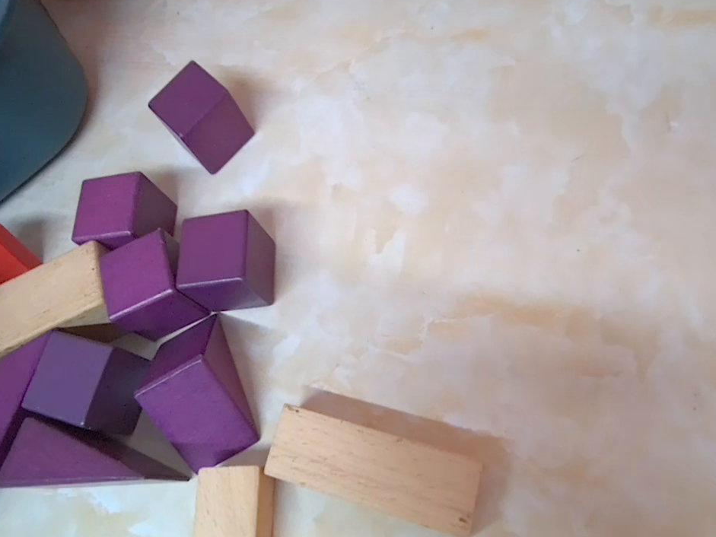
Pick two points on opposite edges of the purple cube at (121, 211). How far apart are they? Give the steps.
Actual size: about 3.1 cm
Edge pixels: (116, 175), (127, 242)
Size in the image = sqrt((127 - 116)^2 + (242 - 175)^2) = 68 px
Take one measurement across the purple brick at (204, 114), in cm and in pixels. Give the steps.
Actual size: about 3.0 cm
Edge pixels: (178, 140), (228, 93)
Size in the image = sqrt((228 - 178)^2 + (140 - 93)^2) = 69 px
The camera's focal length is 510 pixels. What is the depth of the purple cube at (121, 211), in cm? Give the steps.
Distance from the camera = focal length * actual size / size in the image = 510 * 3.1 / 68 = 23.2 cm
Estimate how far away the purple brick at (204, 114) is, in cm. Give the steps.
Distance from the camera = focal length * actual size / size in the image = 510 * 3.0 / 69 = 22.2 cm
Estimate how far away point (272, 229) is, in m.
0.233
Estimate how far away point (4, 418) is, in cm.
19.7
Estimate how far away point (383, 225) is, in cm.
22.2
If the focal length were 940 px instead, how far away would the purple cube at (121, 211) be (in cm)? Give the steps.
Distance from the camera = focal length * actual size / size in the image = 940 * 3.1 / 68 = 42.9 cm
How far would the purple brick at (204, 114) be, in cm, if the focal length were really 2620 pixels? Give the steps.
Distance from the camera = focal length * actual size / size in the image = 2620 * 3.0 / 69 = 113.9 cm
